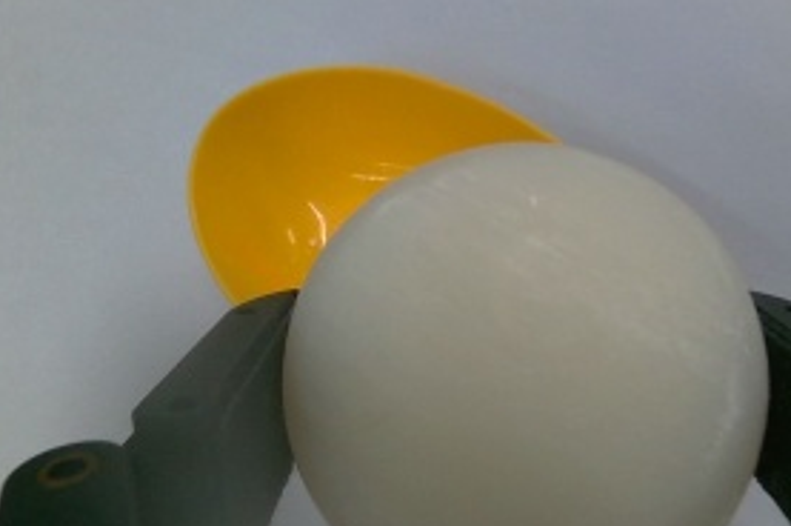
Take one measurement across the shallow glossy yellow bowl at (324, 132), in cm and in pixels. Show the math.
True size: about 6.9 cm
Edges: (196, 232), (451, 86)
Size in pixels = sqrt((451 - 196)^2 + (232 - 86)^2) = 294 px
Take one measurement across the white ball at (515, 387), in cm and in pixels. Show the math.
True size: about 6.4 cm
Edges: (292, 444), (758, 327)
Size in pixels = sqrt((758 - 292)^2 + (444 - 327)^2) = 480 px
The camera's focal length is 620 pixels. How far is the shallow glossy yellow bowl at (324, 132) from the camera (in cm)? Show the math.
Distance from the camera = focal length * true size / size in pixels = 620 * 6.9 / 294 = 14.6 cm
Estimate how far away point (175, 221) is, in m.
0.213
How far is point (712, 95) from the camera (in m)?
0.199
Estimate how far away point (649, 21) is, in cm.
20.9
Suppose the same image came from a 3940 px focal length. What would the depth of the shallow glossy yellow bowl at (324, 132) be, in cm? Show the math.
Distance from the camera = focal length * true size / size in pixels = 3940 * 6.9 / 294 = 92.5 cm
